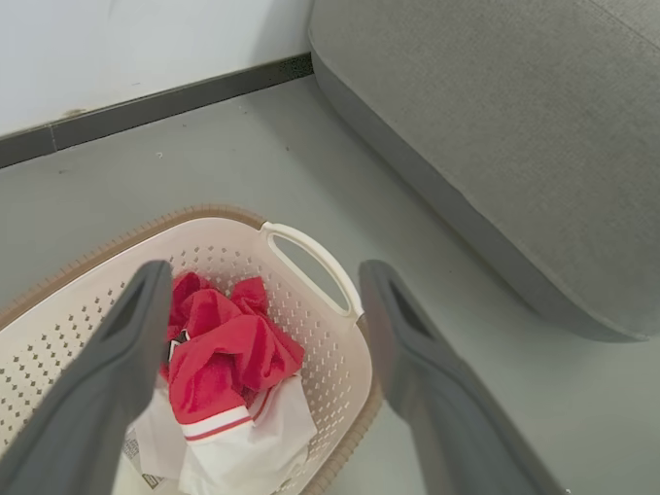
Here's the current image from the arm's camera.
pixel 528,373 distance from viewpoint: 0.594 metres
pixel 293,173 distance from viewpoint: 0.668 metres
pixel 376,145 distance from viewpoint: 0.683 metres
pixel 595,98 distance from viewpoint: 0.422 metres
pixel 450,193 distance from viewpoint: 0.602 metres
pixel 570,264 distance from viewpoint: 0.507 metres
